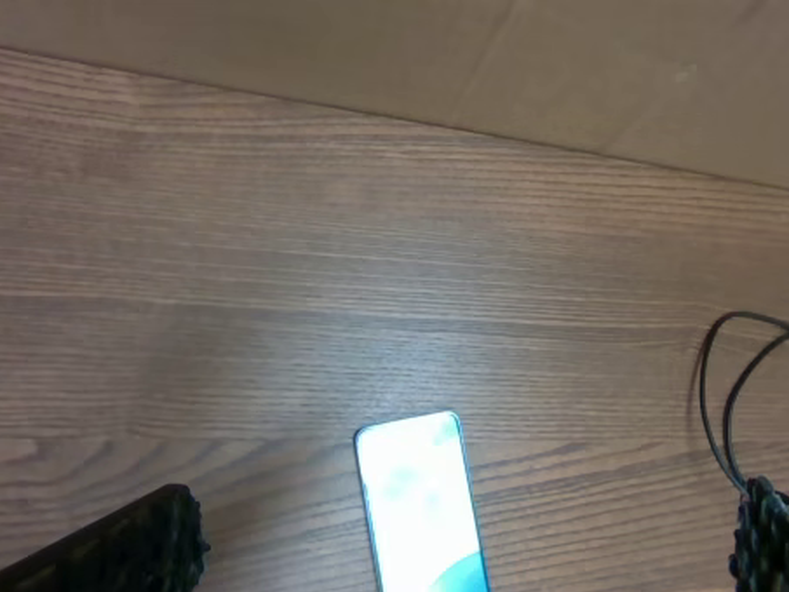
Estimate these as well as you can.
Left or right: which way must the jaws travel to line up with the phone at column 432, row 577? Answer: left
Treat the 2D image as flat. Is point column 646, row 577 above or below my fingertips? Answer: below
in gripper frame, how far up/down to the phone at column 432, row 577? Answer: 10.3 in down
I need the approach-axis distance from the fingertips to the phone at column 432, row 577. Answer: approx. 7.8 in
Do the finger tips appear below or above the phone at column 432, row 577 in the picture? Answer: above
